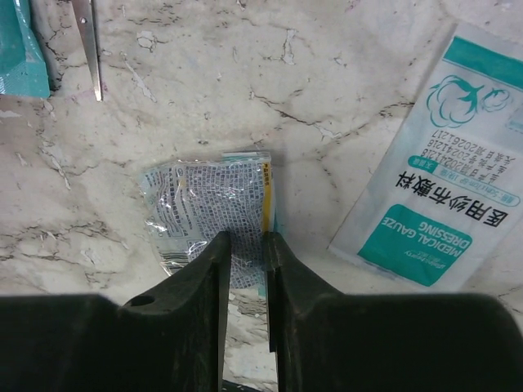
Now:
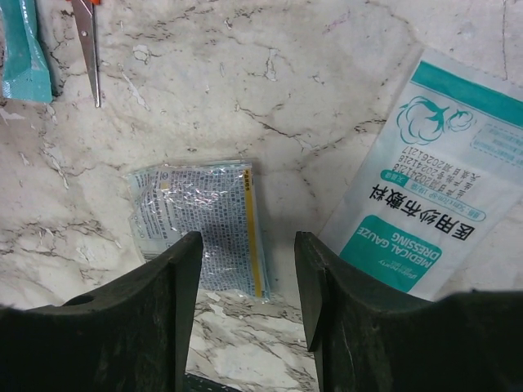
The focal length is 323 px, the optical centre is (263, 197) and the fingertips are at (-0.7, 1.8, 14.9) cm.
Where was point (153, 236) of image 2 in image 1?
[172, 235]
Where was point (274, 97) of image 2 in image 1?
[293, 82]
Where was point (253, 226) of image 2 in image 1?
[270, 221]
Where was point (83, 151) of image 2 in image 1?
[85, 148]
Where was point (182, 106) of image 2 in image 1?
[192, 96]
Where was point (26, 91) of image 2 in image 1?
[21, 86]
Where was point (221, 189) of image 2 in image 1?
[239, 184]
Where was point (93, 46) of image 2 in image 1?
[93, 34]
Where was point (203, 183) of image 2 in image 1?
[219, 179]
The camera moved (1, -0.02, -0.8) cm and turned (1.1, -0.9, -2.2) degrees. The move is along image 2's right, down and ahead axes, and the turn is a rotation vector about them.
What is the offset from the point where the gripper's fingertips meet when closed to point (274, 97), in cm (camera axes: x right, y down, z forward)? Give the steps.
Match in image 1: (293, 82)
Lens distortion: small
Without the rotation = (293, 82) rotated by (-1.1, 0.9, 2.2) degrees = (302, 90)
Parallax in x = 302 − 274 = 28 px
Pixels from centre = 302 − 263 = 39 px
Depth = (focal length × move right − pixels from centre × move ahead) ÷ parallax = (323 × 1 − 39 × (-0.8)) ÷ 28 = (323 − (-31.2)) ÷ 28 = 354.2 ÷ 28 = 12.7 cm
Right of the camera = (x − centre x) × depth ÷ focal length = (274 − 263) × 12.7 ÷ 323 = 0.4 cm
Down from the camera = (y − centre y) × depth ÷ focal length = (97 − 197) × 12.7 ÷ 323 = -3.9 cm
From the fingertips = (right, down, depth) − fingertips = (0.4, -3.9, 12.7) − (-0.7, 1.8, 14.9) = (1.1, -5.7, -2.2) cm
Would the fingertips close on that exact spot? no
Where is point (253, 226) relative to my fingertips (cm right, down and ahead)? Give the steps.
Match in image 1: (270, 221)
Lens distortion: small
Without the rotation = (270, 221) rotated by (-1.1, 0.9, 2.2) degrees = (274, 228)
Parallax in x = 274 − 253 = 21 px
Pixels from centre = 274 − 263 = 11 px
Depth = (focal length × move right − pixels from centre × move ahead) ÷ parallax = (323 × 1 − 11 × (-0.8)) ÷ 21 = (323 − (-8.8)) ÷ 21 = 331.8 ÷ 21 = 15.8 cm
Right of the camera = (x − centre x) × depth ÷ focal length = (253 − 263) × 15.8 ÷ 323 = -0.5 cm
Down from the camera = (y − centre y) × depth ÷ focal length = (226 − 197) × 15.8 ÷ 323 = 1.4 cm
From the fingertips = (right, down, depth) − fingertips = (-0.5, 1.4, 15.8) − (-0.7, 1.8, 14.9) = (0.2, -0.4, 0.9) cm
Would the fingertips close on that exact spot? maybe
